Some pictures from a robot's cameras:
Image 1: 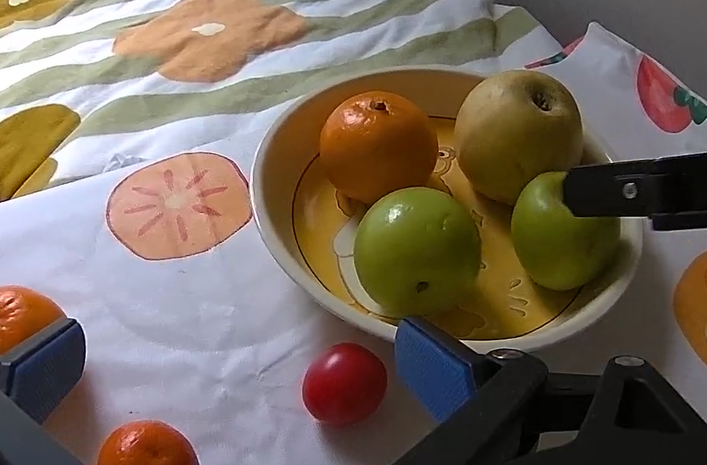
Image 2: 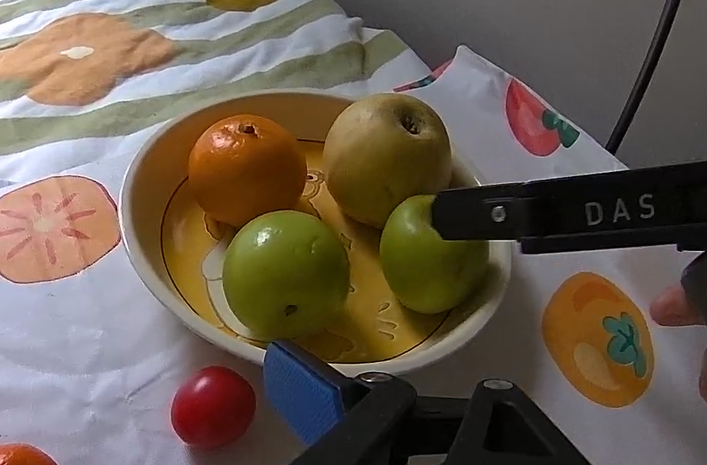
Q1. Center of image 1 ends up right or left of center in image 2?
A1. Left

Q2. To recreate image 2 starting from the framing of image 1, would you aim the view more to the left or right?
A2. Right

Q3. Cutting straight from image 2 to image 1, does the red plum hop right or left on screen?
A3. Right

